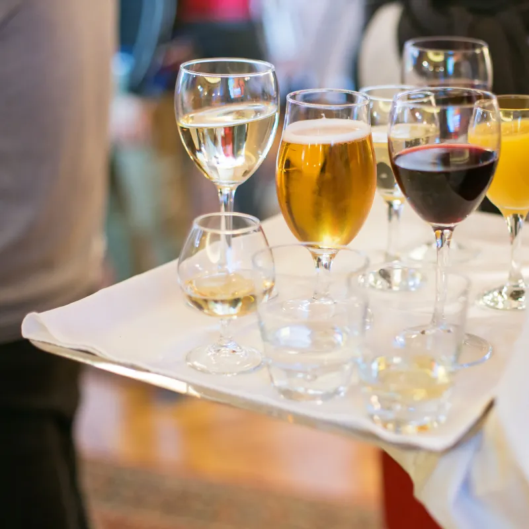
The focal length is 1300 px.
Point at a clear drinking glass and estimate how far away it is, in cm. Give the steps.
Location: (446, 173)
Endpoints: (441, 87), (463, 361)
Size in the image = sqrt((463 - 441)**2 + (361 - 87)**2) = 275 px
True size ~ 18.7 cm
Depth = focal length * true size / size in the image = 1300 * 18.7 / 275 = 88.4 cm
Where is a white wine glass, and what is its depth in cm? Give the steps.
Location: (446, 73)
Endpoints: (447, 36), (451, 262)
Size in the image = sqrt((451 - 447)**2 + (262 - 36)**2) = 226 px
True size ~ 19.5 cm
Depth = focal length * true size / size in the image = 1300 * 19.5 / 226 = 112.2 cm
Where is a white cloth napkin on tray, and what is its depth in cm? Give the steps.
Location: (181, 326)
Endpoints: (22, 334), (522, 319)
Size in the image = sqrt((522 - 22)**2 + (334 - 319)**2) = 500 px
True size ~ 34.5 cm
Depth = focal length * true size / size in the image = 1300 * 34.5 / 500 = 89.7 cm
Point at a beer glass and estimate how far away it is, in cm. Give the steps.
Location: (326, 173)
Endpoints: (323, 301), (328, 88)
Size in the image = sqrt((328 - 323)**2 + (301 - 88)**2) = 213 px
True size ~ 14.9 cm
Depth = focal length * true size / size in the image = 1300 * 14.9 / 213 = 90.9 cm
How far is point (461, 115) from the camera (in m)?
0.889
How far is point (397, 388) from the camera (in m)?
0.785
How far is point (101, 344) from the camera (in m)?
0.874
